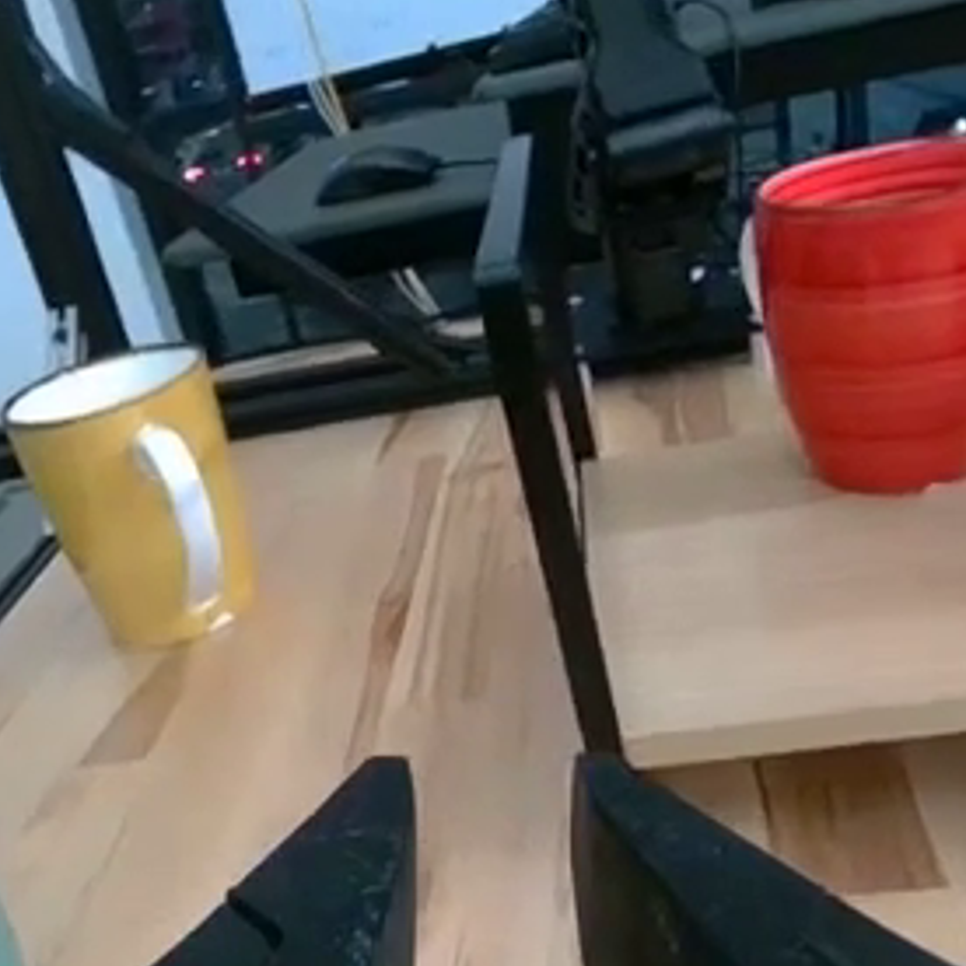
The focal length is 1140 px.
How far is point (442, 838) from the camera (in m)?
0.37
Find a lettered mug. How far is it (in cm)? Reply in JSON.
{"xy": [117, 425], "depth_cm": 46.4}
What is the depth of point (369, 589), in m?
0.54
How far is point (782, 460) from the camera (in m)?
0.45
